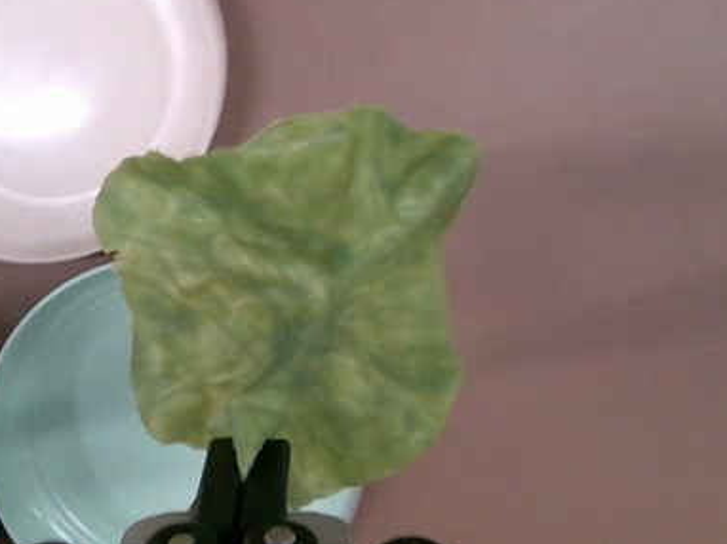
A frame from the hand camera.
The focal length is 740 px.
With x increasing rightward, is the step dx from the image centre to the cream plate @ (x=33, y=37) positive?
no
With x growing to the right, is centre_x minus the cream plate @ (x=33, y=37)'s x greater than zero?
yes
